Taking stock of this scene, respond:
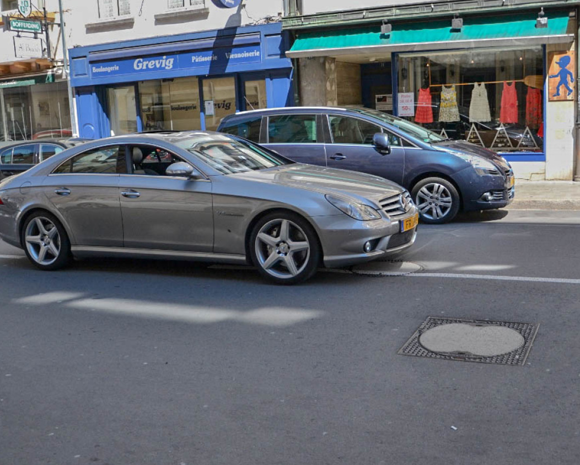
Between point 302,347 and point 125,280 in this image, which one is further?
point 125,280

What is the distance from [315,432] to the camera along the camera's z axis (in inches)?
160

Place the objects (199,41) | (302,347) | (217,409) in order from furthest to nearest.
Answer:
1. (199,41)
2. (302,347)
3. (217,409)

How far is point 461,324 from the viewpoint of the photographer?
578cm

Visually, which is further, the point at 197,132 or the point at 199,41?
the point at 199,41

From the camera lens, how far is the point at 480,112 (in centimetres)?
1587

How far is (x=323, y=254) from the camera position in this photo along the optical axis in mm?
7159

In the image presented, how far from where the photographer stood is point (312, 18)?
54.7ft

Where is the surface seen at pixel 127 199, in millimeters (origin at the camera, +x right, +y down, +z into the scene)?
(-1671, -342, 7959)

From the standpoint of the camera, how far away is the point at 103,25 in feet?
65.3

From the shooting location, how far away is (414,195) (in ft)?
36.1

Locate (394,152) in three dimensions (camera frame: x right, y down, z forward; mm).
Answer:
(1484, -1140, 11096)

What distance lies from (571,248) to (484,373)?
166 inches

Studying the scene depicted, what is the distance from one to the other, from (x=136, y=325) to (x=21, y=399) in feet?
5.18

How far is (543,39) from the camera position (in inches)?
564

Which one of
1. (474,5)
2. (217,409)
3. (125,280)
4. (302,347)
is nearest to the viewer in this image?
(217,409)

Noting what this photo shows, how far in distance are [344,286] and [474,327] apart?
1.68 metres

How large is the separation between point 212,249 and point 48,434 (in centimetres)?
358

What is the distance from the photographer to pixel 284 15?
56.7 feet

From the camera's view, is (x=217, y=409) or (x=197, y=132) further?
(x=197, y=132)

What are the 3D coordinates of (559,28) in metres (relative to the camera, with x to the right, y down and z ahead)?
(4.95, -3.75, 14.37)

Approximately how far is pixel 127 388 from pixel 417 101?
12.7 meters

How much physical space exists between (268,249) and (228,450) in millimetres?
3614
